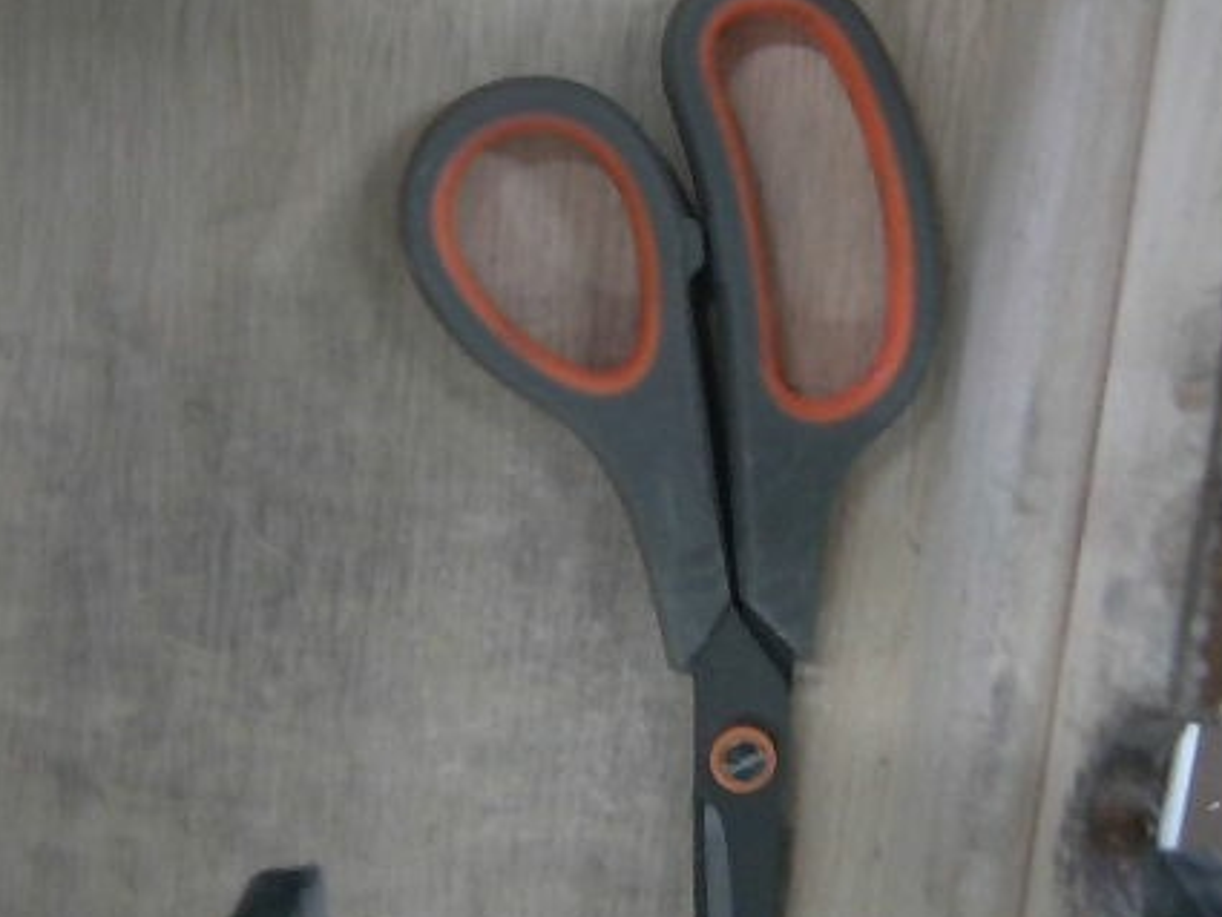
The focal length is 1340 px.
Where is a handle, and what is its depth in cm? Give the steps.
Position in the image: (797, 441)
Opposite edges: (718, 317), (935, 286)
Size in pixels = √((935 - 718)² + (317 - 286)²) = 219 px
Actual size ≈ 3.3 cm
Depth = focal length × actual size / size in pixels = 1340 × 3.3 / 219 = 20.2 cm
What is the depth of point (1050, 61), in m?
0.18
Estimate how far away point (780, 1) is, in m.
0.20
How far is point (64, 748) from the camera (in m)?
0.21
